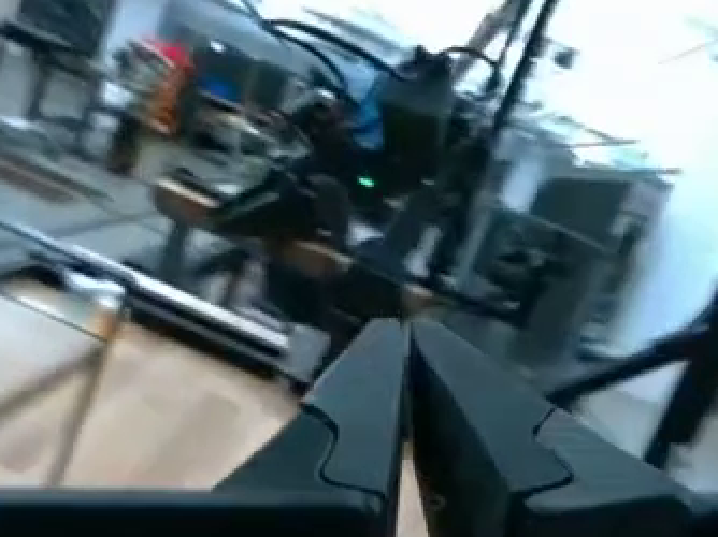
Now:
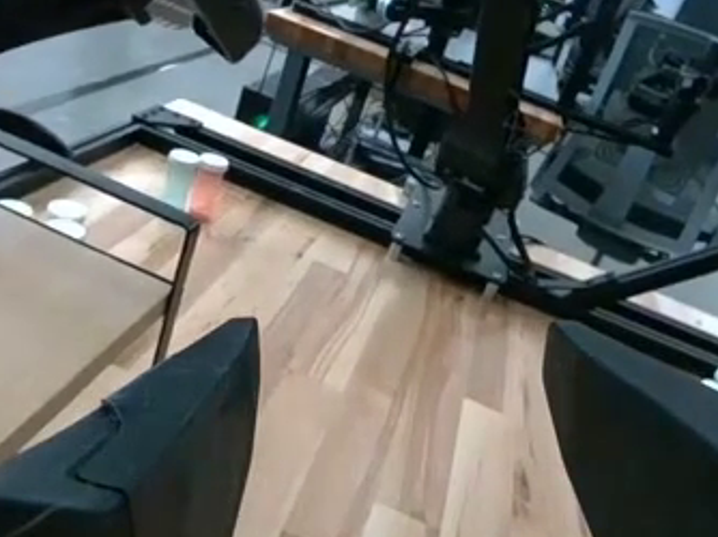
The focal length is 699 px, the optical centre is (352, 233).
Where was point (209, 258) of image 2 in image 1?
[100, 381]
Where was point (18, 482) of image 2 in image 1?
on the gripper
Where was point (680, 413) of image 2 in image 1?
on the gripper
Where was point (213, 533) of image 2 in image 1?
on the gripper
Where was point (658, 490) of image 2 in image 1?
on the gripper
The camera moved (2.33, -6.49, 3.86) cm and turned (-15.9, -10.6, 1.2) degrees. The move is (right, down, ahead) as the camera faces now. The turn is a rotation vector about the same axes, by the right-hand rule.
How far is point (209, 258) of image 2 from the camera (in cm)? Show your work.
Match in image 1: (100, 381)
Lens distortion: small
With the camera's turn undone = (100, 381) rotated by (15.9, 10.6, -1.2) degrees = (243, 186)
Shift in y = 186 − 258 = -72 px
Pixels from centre = 186 − 233 = -47 px
Depth = (focal length × move down − pixels from centre × move ahead) / shift = (699 × (-6.49) − (-47) × 3.86) / (-72) = (-4536.51 − (-181.42)) / (-72) = -4355.09 / (-72) = 60.5 cm
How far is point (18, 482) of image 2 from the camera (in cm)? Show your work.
Match in image 1: it moves with the camera, so can't triangulate
Estimated depth ≈ 5.9 cm
